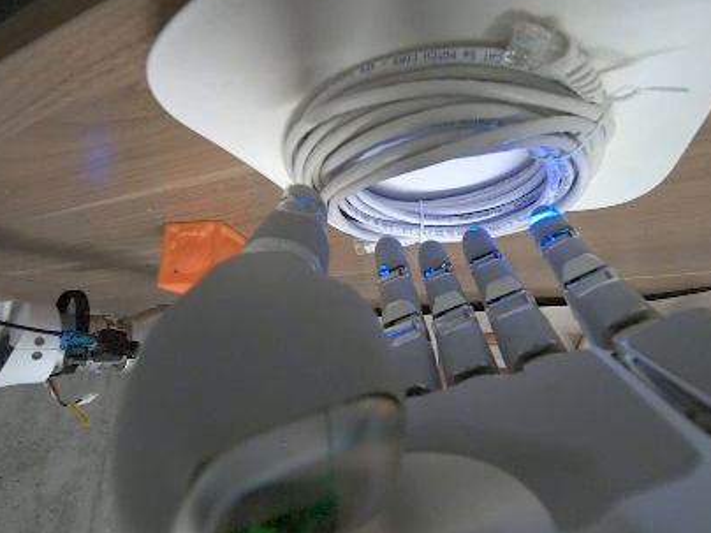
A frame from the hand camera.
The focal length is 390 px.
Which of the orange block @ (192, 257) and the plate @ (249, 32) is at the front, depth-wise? Should be the plate.
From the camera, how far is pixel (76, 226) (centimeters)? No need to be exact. The depth is 38 cm.
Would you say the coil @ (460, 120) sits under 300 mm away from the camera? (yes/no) yes
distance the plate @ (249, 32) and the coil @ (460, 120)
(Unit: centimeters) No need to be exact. About 8 cm, straight-line.
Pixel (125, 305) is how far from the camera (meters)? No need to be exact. It's about 0.86 m away.
